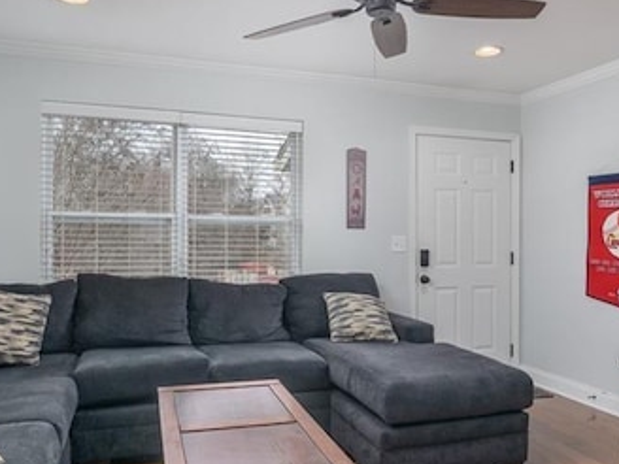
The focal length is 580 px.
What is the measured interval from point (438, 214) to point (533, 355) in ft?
4.74

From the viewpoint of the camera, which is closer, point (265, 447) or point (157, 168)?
point (265, 447)

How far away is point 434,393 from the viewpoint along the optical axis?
2.69m

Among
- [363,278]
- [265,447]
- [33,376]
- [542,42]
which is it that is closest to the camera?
[265,447]

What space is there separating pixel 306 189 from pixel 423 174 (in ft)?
3.28

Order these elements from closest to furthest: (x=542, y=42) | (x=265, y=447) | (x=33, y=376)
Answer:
(x=265, y=447)
(x=33, y=376)
(x=542, y=42)

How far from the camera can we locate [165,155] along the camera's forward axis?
4.17 m

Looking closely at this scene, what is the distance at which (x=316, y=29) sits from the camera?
11.4 ft

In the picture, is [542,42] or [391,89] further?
[391,89]

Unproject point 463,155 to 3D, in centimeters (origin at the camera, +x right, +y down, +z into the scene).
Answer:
(129, -63, 480)

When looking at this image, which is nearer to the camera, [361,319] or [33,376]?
[33,376]

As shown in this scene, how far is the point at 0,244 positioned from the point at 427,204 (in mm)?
3087

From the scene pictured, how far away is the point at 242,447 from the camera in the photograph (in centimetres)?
191

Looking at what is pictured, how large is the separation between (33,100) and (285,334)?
2.25m

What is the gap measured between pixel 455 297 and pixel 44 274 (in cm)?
310

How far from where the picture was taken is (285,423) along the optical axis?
7.09ft

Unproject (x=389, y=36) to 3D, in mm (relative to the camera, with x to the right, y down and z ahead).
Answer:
(353, -838, 2547)

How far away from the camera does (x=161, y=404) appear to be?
2.42 meters

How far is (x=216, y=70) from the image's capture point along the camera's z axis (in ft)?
13.9

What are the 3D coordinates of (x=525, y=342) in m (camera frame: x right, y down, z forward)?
(1.86, 0.95, 4.80)

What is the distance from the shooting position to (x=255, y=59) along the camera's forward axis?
4095 mm

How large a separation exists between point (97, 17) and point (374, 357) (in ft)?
8.10

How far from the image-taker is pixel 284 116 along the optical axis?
4386mm
